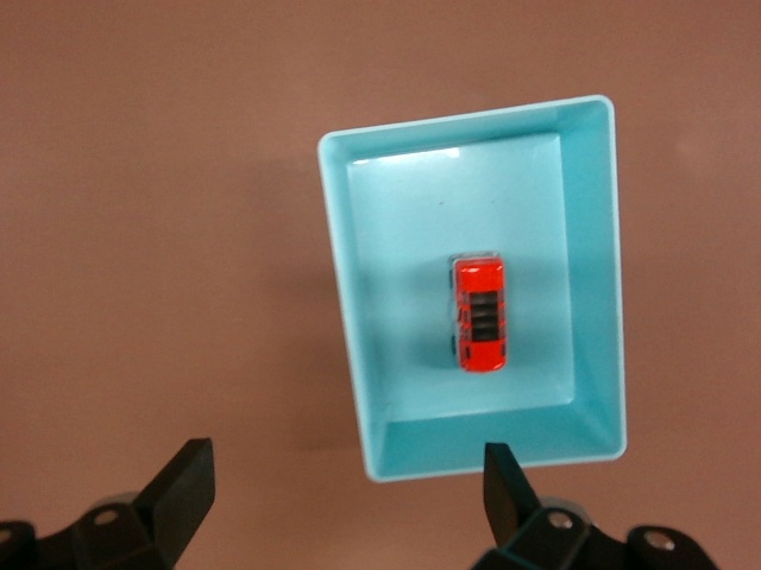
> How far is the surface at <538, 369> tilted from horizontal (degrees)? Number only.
1
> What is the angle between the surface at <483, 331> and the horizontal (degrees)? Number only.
2
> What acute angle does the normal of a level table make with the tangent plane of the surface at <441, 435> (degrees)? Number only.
3
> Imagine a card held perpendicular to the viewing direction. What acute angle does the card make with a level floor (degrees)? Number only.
10
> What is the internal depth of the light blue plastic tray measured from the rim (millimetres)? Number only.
99
